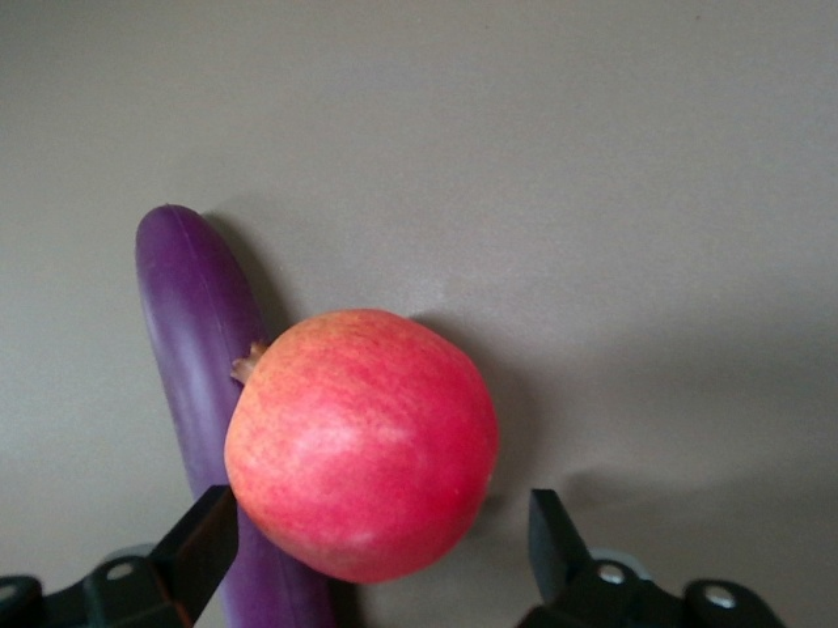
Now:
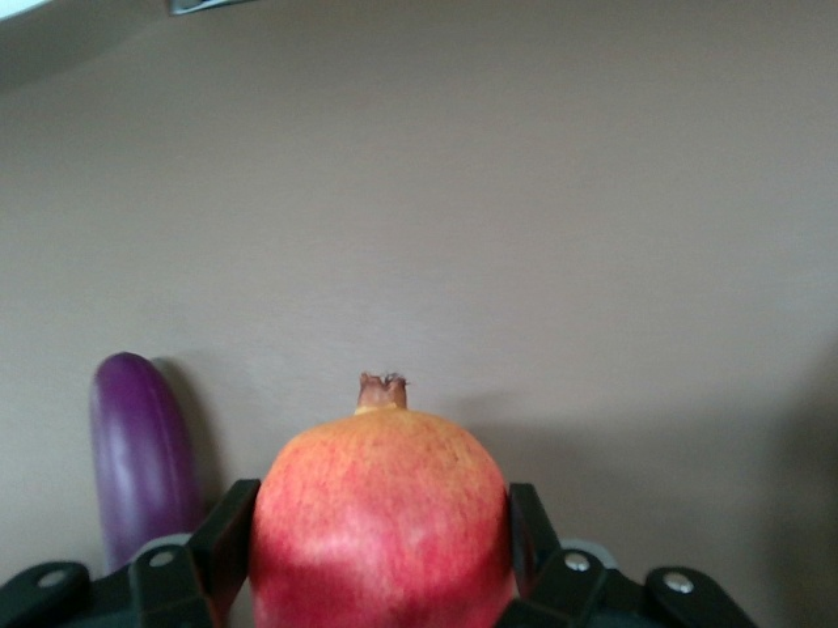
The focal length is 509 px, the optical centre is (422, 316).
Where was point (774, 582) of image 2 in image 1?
out of view
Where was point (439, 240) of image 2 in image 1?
out of view
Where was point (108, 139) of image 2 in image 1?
out of view
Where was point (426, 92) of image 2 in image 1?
out of view
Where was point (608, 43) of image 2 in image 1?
out of view
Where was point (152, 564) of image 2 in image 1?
on the gripper
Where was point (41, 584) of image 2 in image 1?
on the gripper
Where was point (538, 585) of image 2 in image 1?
on the gripper
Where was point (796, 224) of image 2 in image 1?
out of view
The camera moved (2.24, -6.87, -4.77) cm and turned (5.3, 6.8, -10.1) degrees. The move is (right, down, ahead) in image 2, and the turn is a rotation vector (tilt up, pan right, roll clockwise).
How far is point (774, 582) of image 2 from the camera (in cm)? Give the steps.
In image 1: out of view, so can't triangulate
Depth ≈ 19.3 cm
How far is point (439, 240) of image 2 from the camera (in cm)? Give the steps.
In image 1: out of view, so can't triangulate
Depth ≈ 24.5 cm
